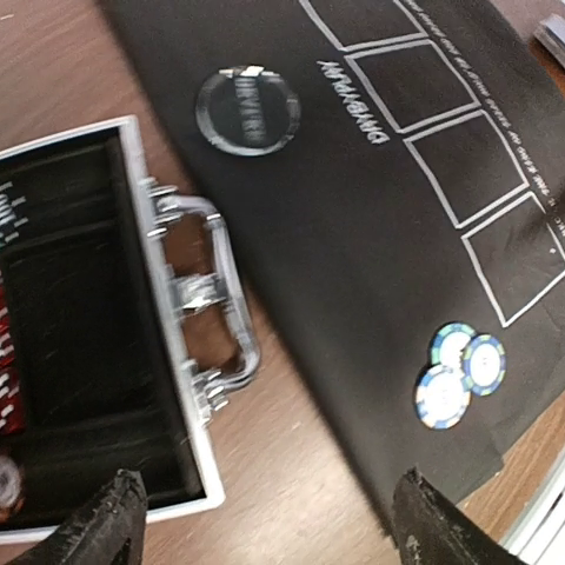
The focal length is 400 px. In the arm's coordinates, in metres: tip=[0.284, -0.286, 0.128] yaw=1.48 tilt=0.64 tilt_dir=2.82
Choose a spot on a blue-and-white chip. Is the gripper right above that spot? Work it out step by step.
Blue-and-white chip: pixel (454, 336)
Going straight down, the gripper lands at: (236, 427)
Error right in the picture ≈ 0.137 m
Error up in the picture ≈ 0.049 m
Picture right, in the arm's axes = (cos(yaw), sin(yaw)) = (cos(1.48), sin(1.48)) = (0.091, 0.996)
Picture up, in the arm's axes = (-sin(yaw), cos(yaw)) = (-0.996, 0.091)
Move = error right · picture right + error up · picture up = 0.137 · (0.091, 0.996) + 0.049 · (-0.996, 0.091) = (-0.036, 0.141) m
New position = tip + move = (0.284, -0.286) + (-0.036, 0.141) = (0.248, -0.145) m
Distance to move = √((-0.036)² + 0.141²) = 0.146 m
Lined up (within 0.02 m)? 0.146 ≥ 0.02, so no
